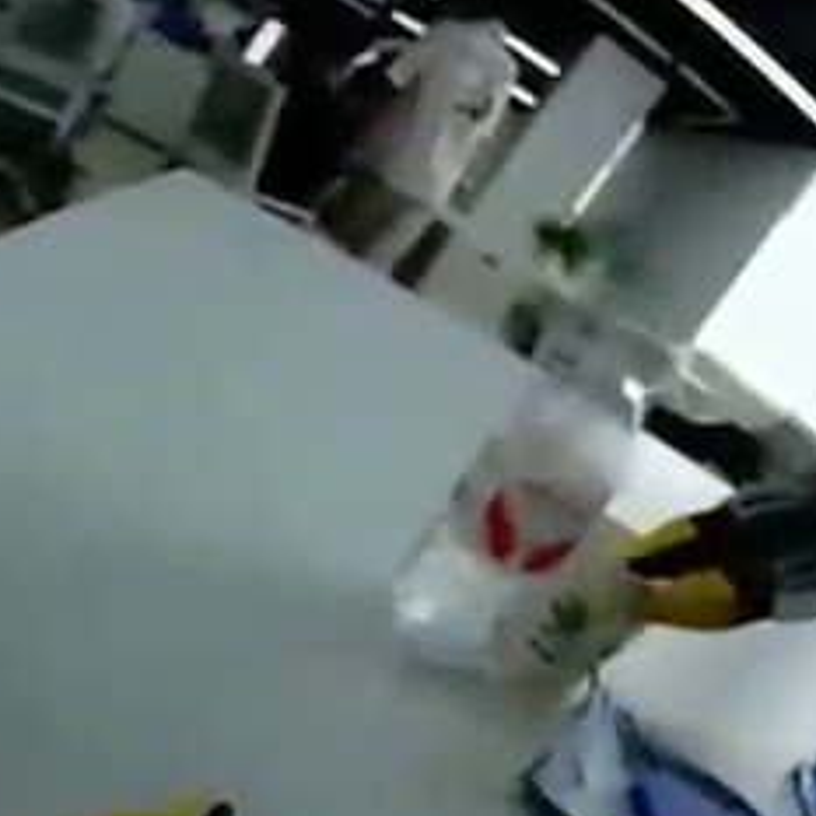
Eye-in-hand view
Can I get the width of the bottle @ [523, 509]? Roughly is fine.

I'd say 6 centimetres.

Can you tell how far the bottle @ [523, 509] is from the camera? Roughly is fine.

It's about 31 centimetres away.

